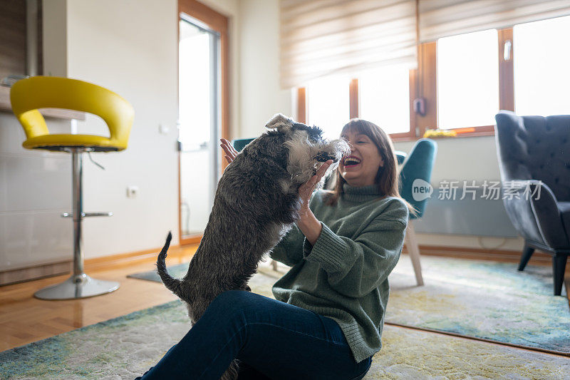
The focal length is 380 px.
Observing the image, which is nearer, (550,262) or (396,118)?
(550,262)

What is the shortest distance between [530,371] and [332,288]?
843mm

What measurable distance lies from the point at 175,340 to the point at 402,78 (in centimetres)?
366

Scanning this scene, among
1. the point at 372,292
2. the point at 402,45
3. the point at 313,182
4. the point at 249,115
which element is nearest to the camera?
the point at 313,182

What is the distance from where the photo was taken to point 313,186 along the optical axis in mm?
1008

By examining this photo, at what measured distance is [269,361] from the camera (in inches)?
38.5

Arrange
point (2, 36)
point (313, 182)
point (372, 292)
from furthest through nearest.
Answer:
point (2, 36)
point (372, 292)
point (313, 182)

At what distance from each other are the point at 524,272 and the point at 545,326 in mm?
1383

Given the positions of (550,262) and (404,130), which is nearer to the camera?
(550,262)

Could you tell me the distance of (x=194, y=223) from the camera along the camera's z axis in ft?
16.0

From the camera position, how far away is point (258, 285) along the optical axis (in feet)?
8.63

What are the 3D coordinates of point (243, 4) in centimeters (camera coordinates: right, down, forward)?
(-56, -249, 513)

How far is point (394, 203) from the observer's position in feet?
4.08

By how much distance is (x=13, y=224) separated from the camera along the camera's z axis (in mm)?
2604

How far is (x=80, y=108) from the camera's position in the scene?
229 centimetres

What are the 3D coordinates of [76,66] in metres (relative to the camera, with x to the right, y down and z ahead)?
(-1.76, -1.04, 3.23)

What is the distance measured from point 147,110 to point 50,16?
3.59 feet

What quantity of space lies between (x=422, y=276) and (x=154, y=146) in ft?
9.28

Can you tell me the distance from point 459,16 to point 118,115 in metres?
3.30

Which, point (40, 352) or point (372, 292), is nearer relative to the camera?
point (372, 292)

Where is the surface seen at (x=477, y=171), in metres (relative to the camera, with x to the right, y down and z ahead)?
(1.85, -0.18, 3.69)

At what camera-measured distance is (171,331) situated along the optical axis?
178 centimetres

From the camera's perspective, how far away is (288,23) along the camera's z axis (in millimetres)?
4766
